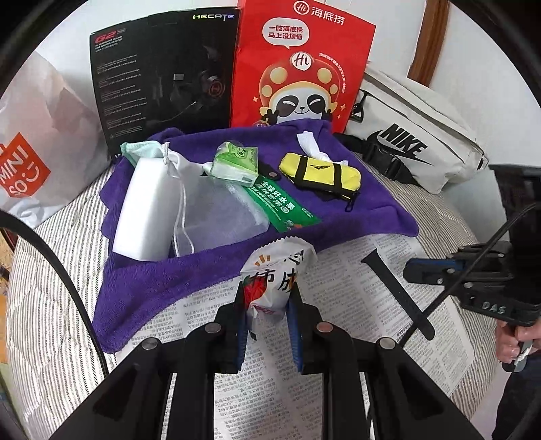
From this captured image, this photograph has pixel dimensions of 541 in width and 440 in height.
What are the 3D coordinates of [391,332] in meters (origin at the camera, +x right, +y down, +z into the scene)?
(0.128, 0.100, 0.168)

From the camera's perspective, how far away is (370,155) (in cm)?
34.5

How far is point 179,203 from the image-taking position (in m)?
0.167

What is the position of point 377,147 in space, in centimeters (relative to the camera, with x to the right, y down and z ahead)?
(20.9, -16.6, 33.0)

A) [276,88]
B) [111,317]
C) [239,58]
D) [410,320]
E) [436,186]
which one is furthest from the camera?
[436,186]

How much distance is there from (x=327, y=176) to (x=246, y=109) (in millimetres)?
169

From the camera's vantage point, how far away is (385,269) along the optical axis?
21.4 centimetres

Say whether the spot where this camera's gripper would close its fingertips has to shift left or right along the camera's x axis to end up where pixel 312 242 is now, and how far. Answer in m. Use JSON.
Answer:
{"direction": "right", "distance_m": 0.044}

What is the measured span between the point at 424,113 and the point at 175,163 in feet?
1.410

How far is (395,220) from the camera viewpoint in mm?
233

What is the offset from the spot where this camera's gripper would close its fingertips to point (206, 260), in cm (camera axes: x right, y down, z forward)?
(-4.8, -1.5, 2.9)

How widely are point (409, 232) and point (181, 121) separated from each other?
37.1cm

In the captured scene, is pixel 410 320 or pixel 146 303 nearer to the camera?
pixel 146 303

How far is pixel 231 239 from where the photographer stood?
20.2 centimetres

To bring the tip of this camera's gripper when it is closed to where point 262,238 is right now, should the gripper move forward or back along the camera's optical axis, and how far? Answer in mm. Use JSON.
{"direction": "forward", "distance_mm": 47}

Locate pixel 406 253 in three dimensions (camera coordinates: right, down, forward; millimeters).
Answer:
(184, 25, 231)

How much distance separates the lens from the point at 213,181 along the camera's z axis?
0.226 m

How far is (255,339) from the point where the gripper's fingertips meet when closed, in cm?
5.9

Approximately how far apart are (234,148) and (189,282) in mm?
174

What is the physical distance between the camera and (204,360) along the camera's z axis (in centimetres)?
6.0

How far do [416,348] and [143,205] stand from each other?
0.958 feet

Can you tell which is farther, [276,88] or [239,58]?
[276,88]

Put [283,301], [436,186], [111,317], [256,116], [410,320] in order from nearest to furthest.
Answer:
[283,301]
[111,317]
[410,320]
[256,116]
[436,186]

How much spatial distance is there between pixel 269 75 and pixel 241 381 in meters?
0.373

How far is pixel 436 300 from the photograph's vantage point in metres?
0.191

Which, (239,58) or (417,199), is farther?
(417,199)

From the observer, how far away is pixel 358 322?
17.4 cm
